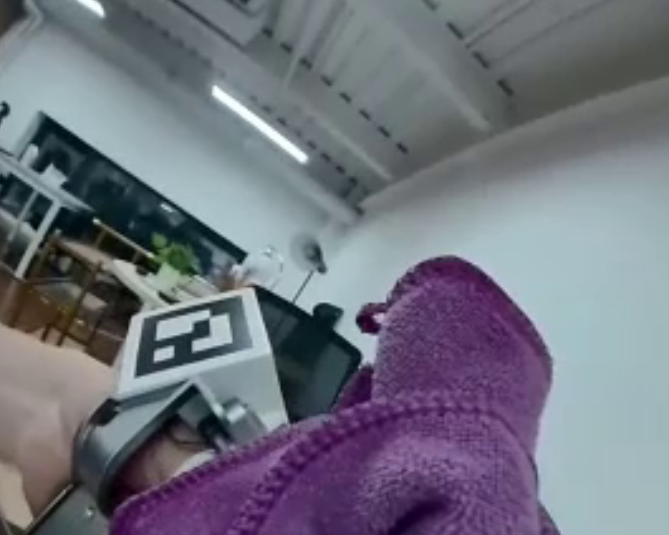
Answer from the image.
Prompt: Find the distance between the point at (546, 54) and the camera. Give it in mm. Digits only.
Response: 1953

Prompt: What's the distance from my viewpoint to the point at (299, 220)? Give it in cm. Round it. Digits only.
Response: 479

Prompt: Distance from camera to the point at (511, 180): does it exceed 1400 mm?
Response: Yes.

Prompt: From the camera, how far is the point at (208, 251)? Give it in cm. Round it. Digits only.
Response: 450

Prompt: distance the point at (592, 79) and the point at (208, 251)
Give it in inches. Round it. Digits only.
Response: 153

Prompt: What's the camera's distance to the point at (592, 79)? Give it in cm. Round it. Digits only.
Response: 183

